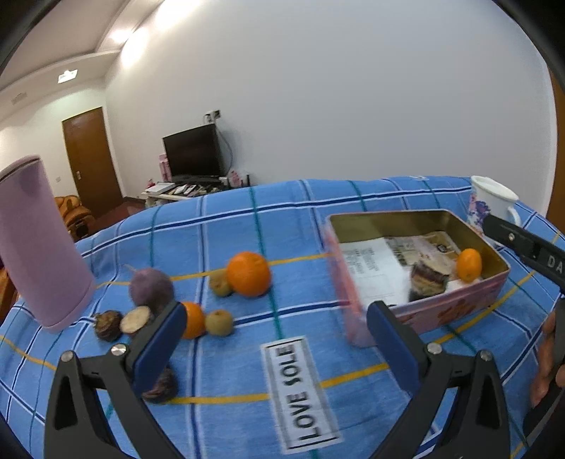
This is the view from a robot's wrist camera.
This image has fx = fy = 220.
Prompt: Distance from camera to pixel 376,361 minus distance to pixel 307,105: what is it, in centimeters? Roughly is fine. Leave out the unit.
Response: -101

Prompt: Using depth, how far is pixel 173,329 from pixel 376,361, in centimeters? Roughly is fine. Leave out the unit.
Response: 15

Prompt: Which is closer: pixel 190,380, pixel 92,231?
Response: pixel 190,380

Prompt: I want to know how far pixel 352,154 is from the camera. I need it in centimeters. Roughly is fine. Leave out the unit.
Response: 118

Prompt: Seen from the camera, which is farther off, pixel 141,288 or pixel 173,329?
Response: pixel 141,288

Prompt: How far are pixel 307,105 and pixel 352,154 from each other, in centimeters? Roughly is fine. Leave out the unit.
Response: 42

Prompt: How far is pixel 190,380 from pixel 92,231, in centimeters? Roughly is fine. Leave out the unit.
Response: 335

